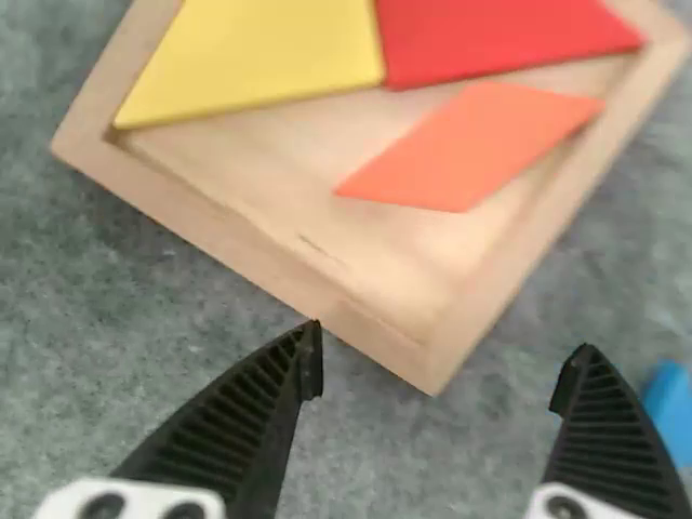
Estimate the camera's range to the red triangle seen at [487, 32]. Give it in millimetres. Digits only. 122
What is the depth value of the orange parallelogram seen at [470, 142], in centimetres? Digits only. 13.0
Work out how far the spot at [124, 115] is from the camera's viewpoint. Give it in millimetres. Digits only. 120
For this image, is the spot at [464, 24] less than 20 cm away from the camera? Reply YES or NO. YES
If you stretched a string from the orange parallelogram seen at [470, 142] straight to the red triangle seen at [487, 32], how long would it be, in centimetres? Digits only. 2.6
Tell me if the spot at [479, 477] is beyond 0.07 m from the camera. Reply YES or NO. YES
